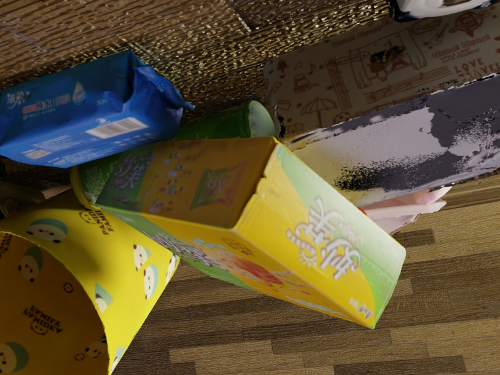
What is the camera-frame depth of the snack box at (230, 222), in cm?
46.1
